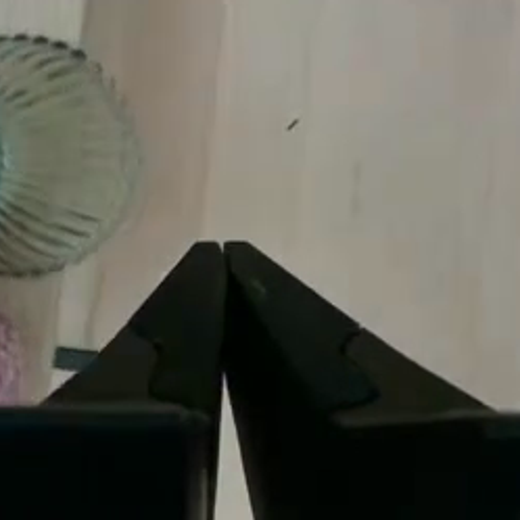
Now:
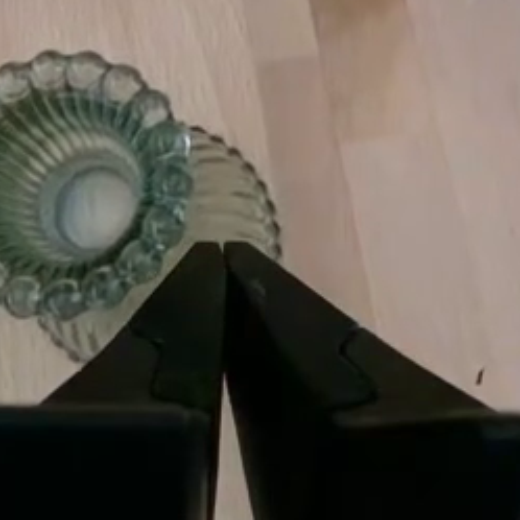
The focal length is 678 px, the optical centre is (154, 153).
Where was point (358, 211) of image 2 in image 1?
out of view
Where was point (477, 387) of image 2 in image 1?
[286, 134]
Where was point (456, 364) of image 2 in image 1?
[275, 111]
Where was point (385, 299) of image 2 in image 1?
[233, 43]
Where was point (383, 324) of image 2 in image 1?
[225, 64]
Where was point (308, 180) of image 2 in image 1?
out of view
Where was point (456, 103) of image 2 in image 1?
out of view
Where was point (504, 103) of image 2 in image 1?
out of view
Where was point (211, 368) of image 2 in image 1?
on the gripper
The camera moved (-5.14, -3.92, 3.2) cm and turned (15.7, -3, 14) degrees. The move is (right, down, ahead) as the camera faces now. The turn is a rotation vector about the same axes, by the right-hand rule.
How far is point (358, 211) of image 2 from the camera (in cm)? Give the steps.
In image 1: out of view, so can't triangulate
Estimated depth ~ 32.0 cm
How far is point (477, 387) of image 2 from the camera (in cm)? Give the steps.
In image 1: (286, 134)
Lens distortion: small
Without the rotation = (286, 134) rotated by (-15.7, 3, -14) degrees = (341, 285)
Shift in x = 341 - 477 = -136 px
Pixels from centre = 341 - 154 = 187 px
Depth = (focal length * move right - pixels from centre * move ahead) / shift = (678 * (-5.14) - 187 * 3.2) / (-136) = (-3484.92 - 598.4) / (-136) = -4083.32 / (-136) = 30.0 cm
